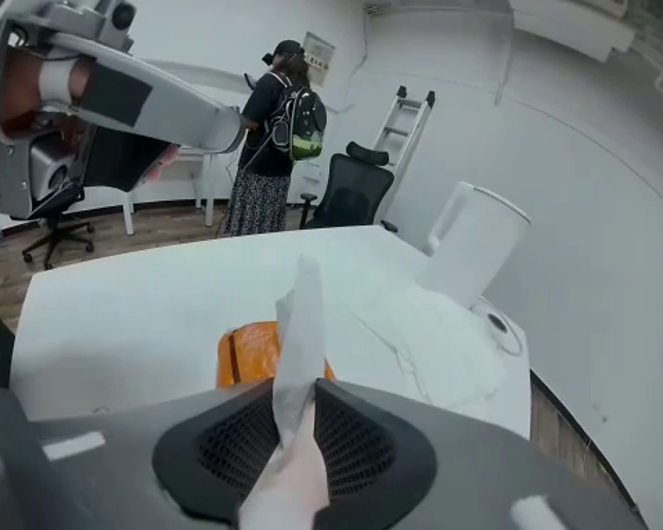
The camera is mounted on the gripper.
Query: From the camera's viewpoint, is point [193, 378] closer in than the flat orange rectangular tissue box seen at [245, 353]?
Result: No.
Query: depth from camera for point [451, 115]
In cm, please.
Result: The depth is 171.4 centimeters.
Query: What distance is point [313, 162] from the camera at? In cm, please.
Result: Approximately 268.7 centimeters.
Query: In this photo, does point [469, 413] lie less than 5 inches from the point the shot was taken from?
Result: No.
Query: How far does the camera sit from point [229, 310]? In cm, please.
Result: Roughly 22.9 centimeters from the viewpoint.
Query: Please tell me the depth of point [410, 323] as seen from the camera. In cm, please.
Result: Maybe 30.9 centimeters.
